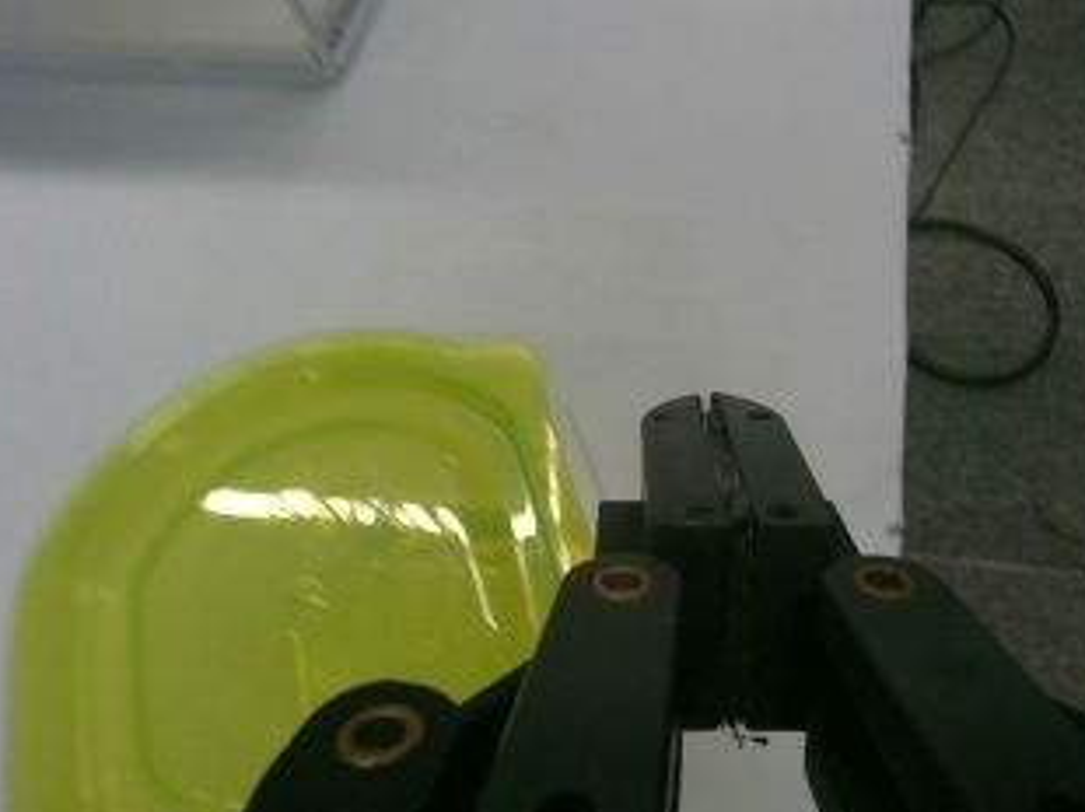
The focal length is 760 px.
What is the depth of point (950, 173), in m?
1.167
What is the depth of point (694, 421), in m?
0.112
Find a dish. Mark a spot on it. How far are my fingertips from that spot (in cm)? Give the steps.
Where the fingertips would meet: pixel (702, 460), depth ≈ 11.2 cm
Dish: pixel (285, 610), depth ≈ 19.9 cm
Forward = object depth − fingertip depth = 19.9 − 11.2 = 8.7 cm
Right of the fingertips ≈ -10.2 cm
Down from the fingertips ≈ 4.5 cm
Distance = √(forward² + right² + down²) = √(8.7² + (-10.2)² + 4.5²) = 14.1 cm
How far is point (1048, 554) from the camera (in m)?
0.930
